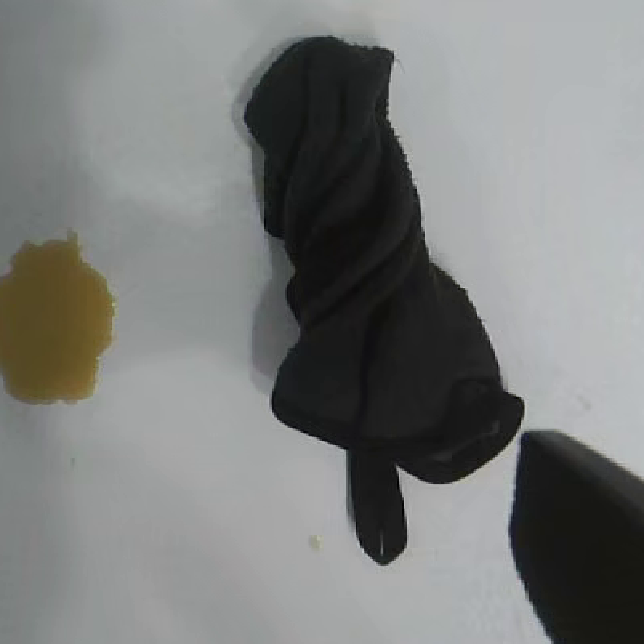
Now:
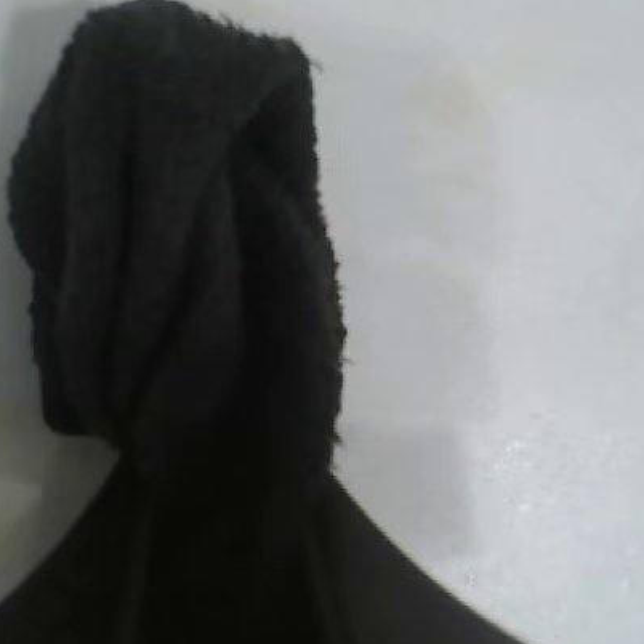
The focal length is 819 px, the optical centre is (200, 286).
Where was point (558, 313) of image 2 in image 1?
[436, 106]
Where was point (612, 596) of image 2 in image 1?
[485, 249]
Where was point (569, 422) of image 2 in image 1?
[449, 161]
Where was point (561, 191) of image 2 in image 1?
[430, 41]
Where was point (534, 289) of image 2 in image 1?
[421, 95]
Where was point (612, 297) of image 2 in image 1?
[466, 91]
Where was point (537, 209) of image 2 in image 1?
[417, 53]
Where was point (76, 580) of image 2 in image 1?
on the gripper
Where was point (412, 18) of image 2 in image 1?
out of view
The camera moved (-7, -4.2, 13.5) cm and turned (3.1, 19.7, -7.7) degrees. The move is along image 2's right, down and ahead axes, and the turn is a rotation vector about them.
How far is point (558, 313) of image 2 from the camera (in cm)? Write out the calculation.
In image 1: (436, 106)
Lens distortion: small
Corrected for the turn = (436, 106) rotated by (-3.1, -19.7, 7.7) degrees = (166, 172)
Disparity in x = 166 - 558 = -392 px
Pixels from centre = 166 - 200 = -34 px
Depth = (focal length × move right - pixels from centre × move ahead) / disparity = (819 × (-7) - (-34) × 13.5) / (-392) = (-5733 - (-459)) / (-392) = -5274 / (-392) = 13.5 cm
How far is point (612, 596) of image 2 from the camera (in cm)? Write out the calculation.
In image 1: (485, 249)
Lens distortion: small
Corrected for the turn = (485, 249) rotated by (-3.1, -19.7, 7.7) degrees = (193, 312)
Disparity in x = 193 - 612 = -419 px
Pixels from centre = 193 - 200 = -7 px
Depth = (focal length × move right - pixels from centre × move ahead) / disparity = (819 × (-7) - (-7) × 13.5) / (-419) = (-5733 - (-94.5)) / (-419) = -5638.5 / (-419) = 13.5 cm
